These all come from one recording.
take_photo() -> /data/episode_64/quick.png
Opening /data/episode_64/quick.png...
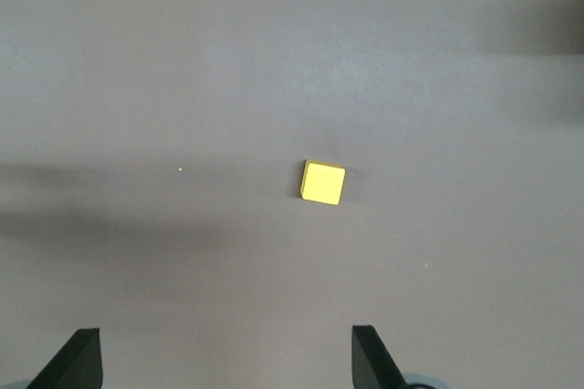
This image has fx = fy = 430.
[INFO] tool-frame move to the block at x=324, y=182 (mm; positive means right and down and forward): 108, -8, 412
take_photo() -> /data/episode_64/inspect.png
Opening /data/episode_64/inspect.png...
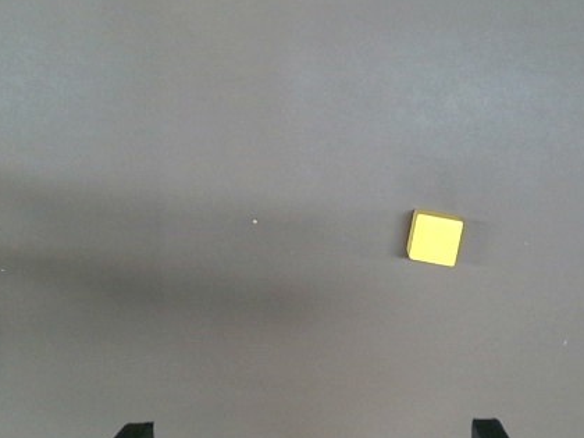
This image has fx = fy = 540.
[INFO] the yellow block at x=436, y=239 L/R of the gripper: right
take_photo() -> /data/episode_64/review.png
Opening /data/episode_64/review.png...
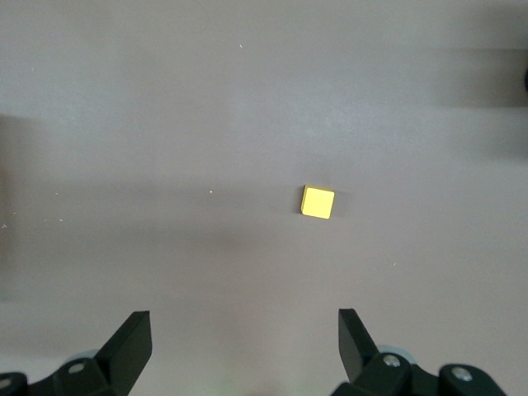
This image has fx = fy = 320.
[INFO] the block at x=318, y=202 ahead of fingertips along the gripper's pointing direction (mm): 412
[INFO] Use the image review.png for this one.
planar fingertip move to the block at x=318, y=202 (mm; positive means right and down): 108, -6
